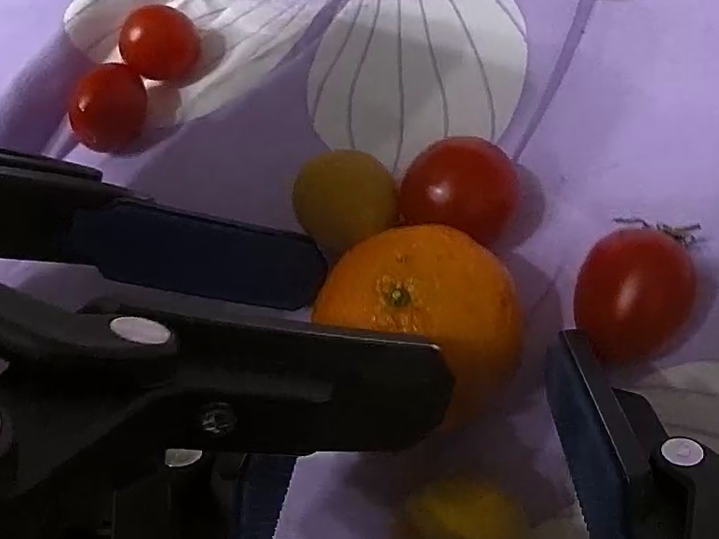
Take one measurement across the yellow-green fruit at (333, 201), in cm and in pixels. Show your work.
Actual size ≈ 2.4 cm
Edges: (298, 221), (388, 173)
Size in the image = √((388 - 298)² + (221 - 173)²) = 102 px
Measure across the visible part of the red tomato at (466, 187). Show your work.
Actual size ≈ 2.7 cm
Edges: (407, 171), (518, 201)
Size in the image = √((518 - 407)² + (201 - 171)²) = 115 px
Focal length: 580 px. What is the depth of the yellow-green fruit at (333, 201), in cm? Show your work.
Distance from the camera = focal length · actual size / size in the image = 580 · 2.4 / 102 = 13.6 cm
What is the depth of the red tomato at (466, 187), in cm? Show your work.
Distance from the camera = focal length · actual size / size in the image = 580 · 2.7 / 115 = 13.6 cm
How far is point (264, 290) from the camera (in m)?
0.12
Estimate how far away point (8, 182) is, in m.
0.09
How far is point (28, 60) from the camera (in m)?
0.15
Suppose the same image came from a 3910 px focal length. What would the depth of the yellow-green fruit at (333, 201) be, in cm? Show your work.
Distance from the camera = focal length · actual size / size in the image = 3910 · 2.4 / 102 = 92.0 cm
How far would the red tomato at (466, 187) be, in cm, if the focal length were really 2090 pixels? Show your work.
Distance from the camera = focal length · actual size / size in the image = 2090 · 2.7 / 115 = 49.1 cm
